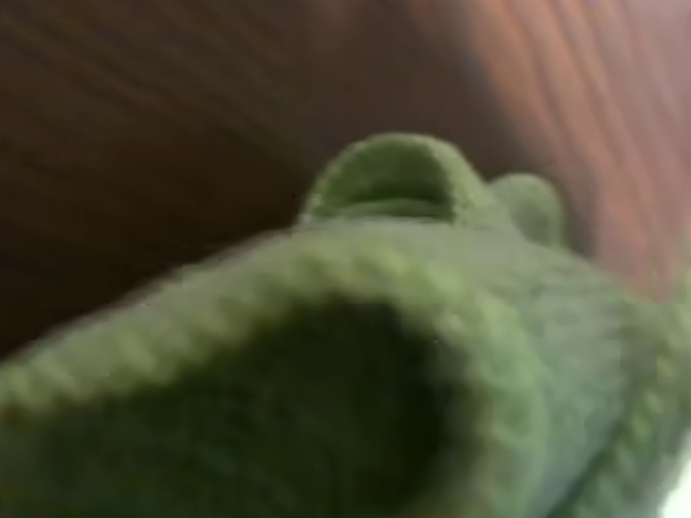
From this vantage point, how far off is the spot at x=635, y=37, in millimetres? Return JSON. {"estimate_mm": 214}
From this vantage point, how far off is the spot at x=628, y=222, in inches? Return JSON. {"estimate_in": 9}
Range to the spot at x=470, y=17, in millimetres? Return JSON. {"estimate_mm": 143}
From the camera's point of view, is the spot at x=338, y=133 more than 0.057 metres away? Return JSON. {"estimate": true}
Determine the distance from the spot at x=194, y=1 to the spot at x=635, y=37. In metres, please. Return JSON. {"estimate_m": 0.16}
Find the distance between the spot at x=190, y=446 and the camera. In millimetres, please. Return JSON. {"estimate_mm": 67}
